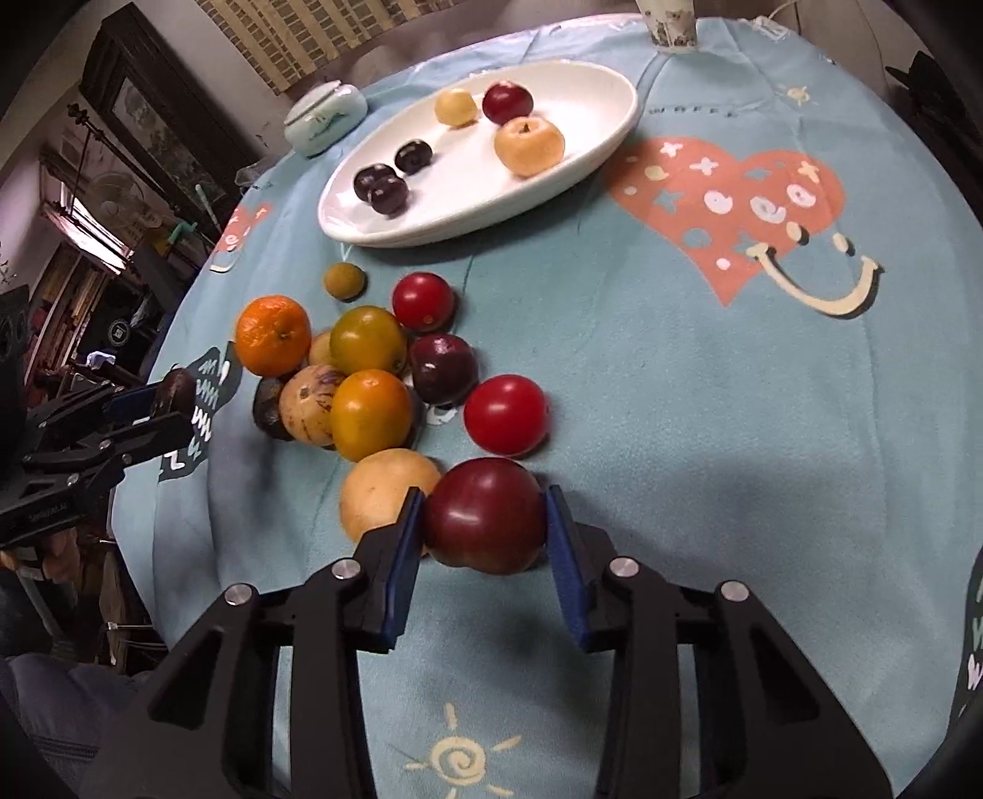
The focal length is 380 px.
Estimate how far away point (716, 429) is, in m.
0.120
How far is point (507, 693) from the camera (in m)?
0.108
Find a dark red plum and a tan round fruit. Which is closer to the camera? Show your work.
Dark red plum: pixel (486, 514), depth ~ 10.2 cm
Tan round fruit: pixel (381, 492), depth ~ 13.0 cm
Compare the depths: 10.2 < 13.0
Closer: dark red plum
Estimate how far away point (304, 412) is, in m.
0.165
